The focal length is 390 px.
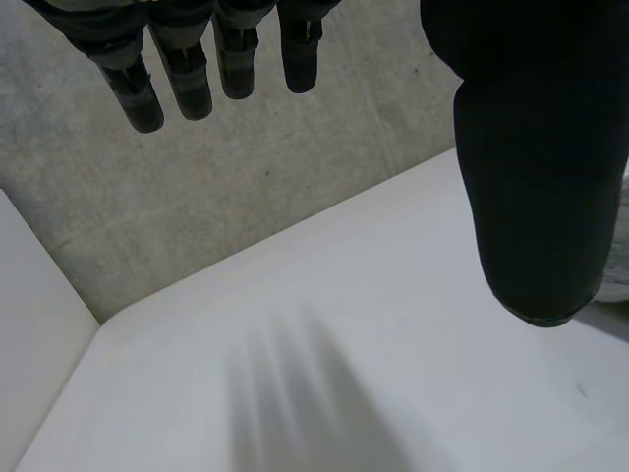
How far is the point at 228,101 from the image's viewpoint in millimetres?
604

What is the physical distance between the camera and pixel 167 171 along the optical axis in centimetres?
61.1

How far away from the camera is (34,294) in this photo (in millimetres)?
505

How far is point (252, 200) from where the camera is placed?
654 millimetres

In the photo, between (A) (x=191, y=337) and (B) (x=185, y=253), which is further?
(B) (x=185, y=253)

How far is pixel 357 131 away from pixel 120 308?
19.79 inches

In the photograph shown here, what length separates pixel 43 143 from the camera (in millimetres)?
560

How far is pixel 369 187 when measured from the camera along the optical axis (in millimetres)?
697

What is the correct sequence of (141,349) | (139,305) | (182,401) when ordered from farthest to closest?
1. (139,305)
2. (141,349)
3. (182,401)

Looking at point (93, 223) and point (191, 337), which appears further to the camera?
point (93, 223)

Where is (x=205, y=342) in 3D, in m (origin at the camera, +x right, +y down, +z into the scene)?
(-0.121, 0.114, 0.425)

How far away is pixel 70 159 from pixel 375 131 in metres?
0.489

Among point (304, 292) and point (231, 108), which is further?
point (231, 108)

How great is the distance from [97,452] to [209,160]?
42.8 cm

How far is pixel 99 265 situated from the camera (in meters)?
0.623

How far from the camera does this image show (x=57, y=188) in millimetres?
579

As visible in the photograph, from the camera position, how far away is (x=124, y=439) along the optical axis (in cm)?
32.7

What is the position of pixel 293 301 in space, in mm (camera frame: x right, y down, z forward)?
(-25, 70, 435)

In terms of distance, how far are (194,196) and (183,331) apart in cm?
24.5

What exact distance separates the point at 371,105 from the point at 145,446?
581 millimetres

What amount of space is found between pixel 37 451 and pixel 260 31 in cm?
59.5

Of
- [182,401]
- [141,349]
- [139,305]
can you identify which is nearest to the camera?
[182,401]

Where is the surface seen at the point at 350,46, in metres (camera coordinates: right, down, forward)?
(0.057, -0.315, 0.628)
